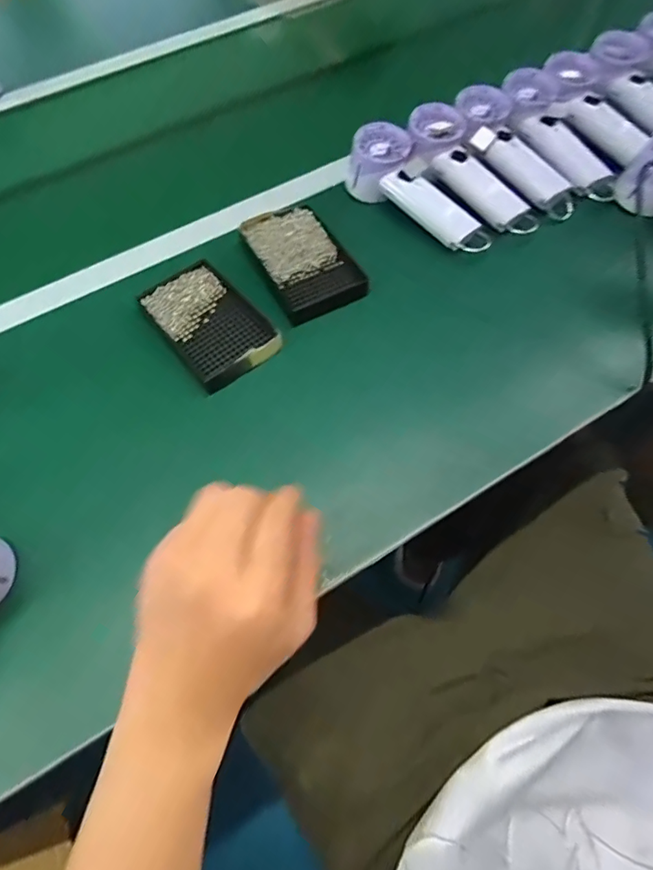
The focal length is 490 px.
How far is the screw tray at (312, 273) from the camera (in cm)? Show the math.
Opposite edges: (275, 211), (332, 311)
True span ≈ 12.6 cm
Span in pixels = √((332 - 275)² + (311 - 211)²) = 115 px
Distance from the camera = focal length · true span / span in pixels = 490 · 12.6 / 115 = 53.7 cm
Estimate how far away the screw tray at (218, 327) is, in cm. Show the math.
Opposite edges: (172, 276), (248, 373)
True span ≈ 12.6 cm
Span in pixels = √((248 - 172)² + (373 - 276)²) = 123 px
Distance from the camera = focal length · true span / span in pixels = 490 · 12.6 / 123 = 50.2 cm
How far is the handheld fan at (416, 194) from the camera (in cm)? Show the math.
Opposite edges: (349, 162), (492, 238)
True span ≈ 18.7 cm
Span in pixels = √((492 - 349)² + (238 - 162)²) = 162 px
Distance from the camera = focal length · true span / span in pixels = 490 · 18.7 / 162 = 56.6 cm
